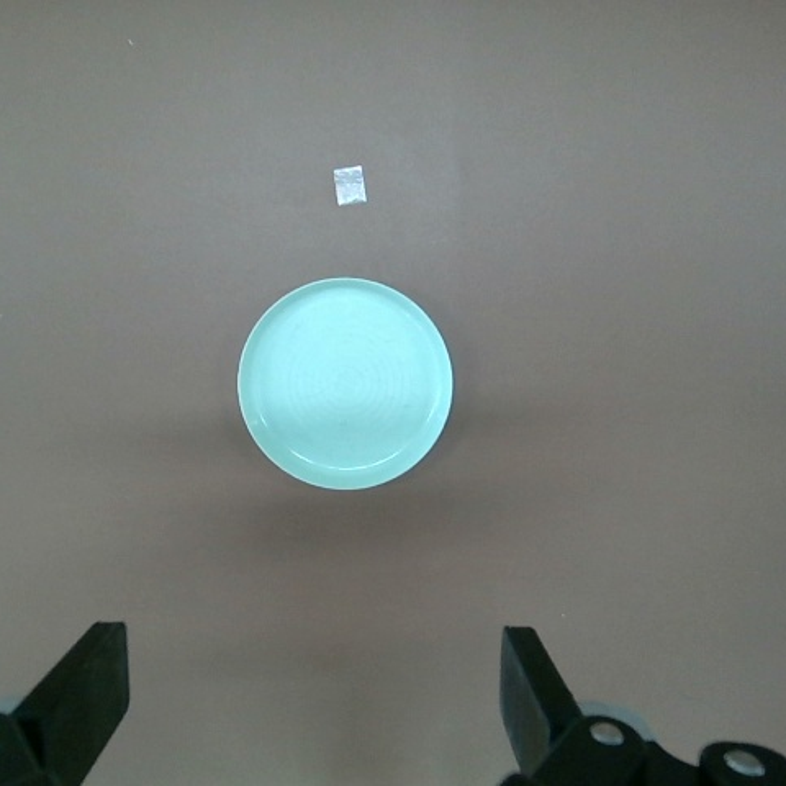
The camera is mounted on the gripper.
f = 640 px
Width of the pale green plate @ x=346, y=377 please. Maybe 18.4 centimeters.
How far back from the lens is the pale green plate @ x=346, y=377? About 56.1 centimeters.
